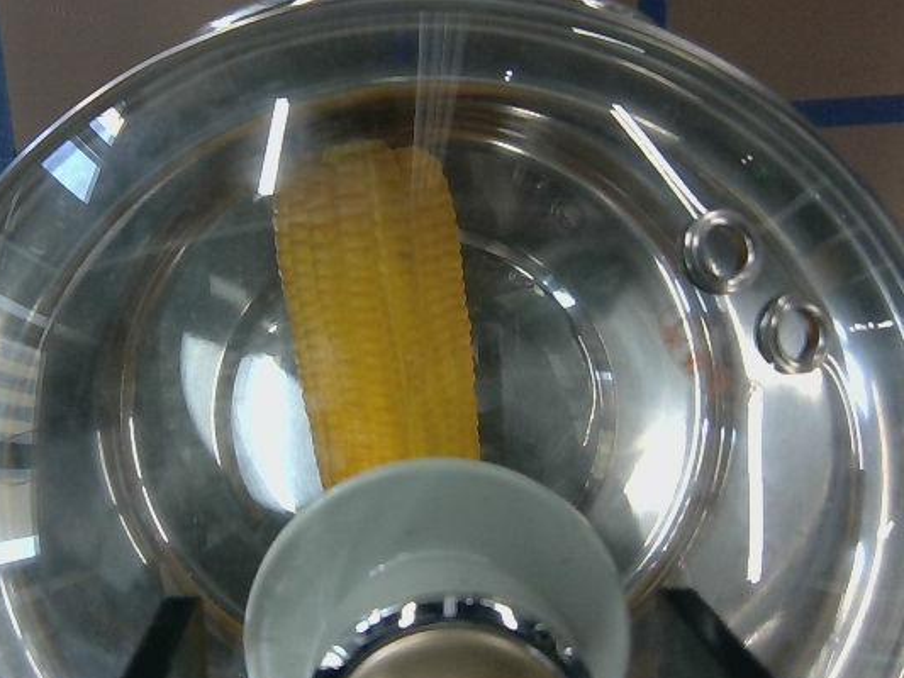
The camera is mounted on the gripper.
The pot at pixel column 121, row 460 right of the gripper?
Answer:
No
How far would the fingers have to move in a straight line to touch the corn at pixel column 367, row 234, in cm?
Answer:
About 9.2cm
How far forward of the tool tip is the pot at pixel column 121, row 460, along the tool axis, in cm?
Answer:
About 7.6cm
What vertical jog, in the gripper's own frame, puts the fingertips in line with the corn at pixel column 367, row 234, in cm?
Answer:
Up: 7.8cm
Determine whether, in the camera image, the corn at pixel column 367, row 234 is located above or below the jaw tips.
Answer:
Above
